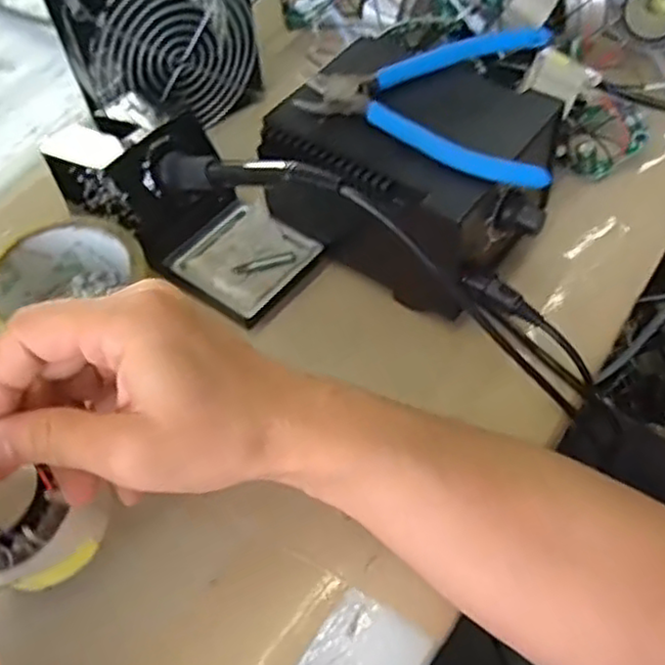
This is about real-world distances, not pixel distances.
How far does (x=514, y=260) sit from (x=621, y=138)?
0.123 m

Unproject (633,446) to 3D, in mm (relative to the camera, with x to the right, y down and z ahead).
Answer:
(312, 118, 691)

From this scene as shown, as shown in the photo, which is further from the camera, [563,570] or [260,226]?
[260,226]

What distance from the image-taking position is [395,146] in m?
0.374

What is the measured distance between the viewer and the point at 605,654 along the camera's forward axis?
28.3 cm

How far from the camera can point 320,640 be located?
0.319 meters

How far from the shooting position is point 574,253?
44.1 centimetres

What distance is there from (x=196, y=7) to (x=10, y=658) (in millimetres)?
389

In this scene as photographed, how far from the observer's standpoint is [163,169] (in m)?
0.409

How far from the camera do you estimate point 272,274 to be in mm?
418

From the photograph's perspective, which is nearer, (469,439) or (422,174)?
(469,439)

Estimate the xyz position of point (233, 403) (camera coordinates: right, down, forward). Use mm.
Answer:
(-38, 28, 271)

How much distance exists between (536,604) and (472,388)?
0.445 feet

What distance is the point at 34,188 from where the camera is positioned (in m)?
0.515

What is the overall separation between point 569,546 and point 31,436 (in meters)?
0.223

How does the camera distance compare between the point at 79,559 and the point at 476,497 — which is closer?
the point at 476,497

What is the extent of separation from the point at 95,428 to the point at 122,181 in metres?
0.185

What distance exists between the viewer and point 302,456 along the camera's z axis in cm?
27.9

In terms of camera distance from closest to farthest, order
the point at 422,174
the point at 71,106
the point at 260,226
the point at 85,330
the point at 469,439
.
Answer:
the point at 85,330, the point at 469,439, the point at 422,174, the point at 260,226, the point at 71,106

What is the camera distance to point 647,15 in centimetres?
55.0

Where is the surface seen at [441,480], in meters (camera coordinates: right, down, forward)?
(0.046, 0.062, 0.284)

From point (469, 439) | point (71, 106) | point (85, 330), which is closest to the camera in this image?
point (85, 330)

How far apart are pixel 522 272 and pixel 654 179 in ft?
0.426
